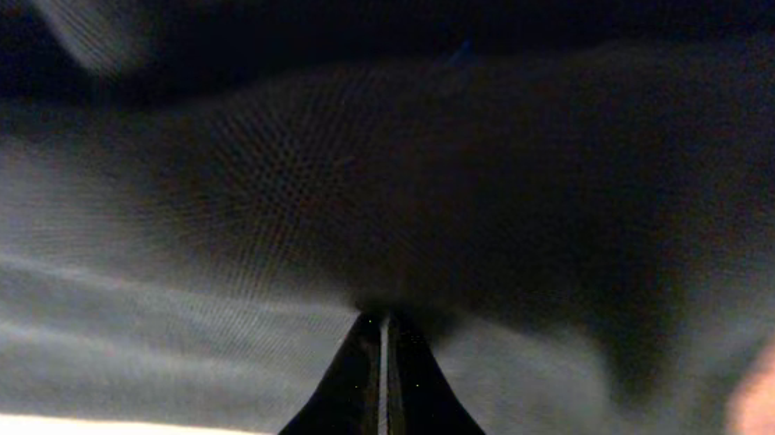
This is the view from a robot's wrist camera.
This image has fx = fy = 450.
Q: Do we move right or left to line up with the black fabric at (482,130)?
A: Right.
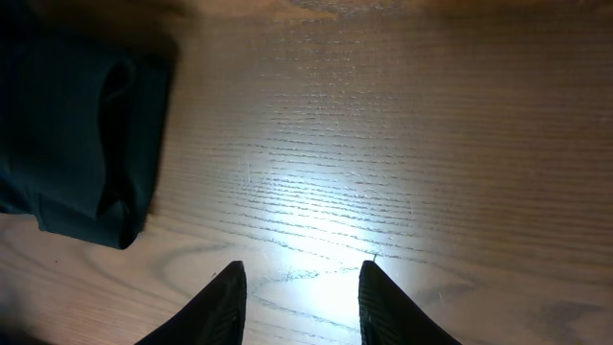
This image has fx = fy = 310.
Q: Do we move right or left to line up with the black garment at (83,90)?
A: Left.
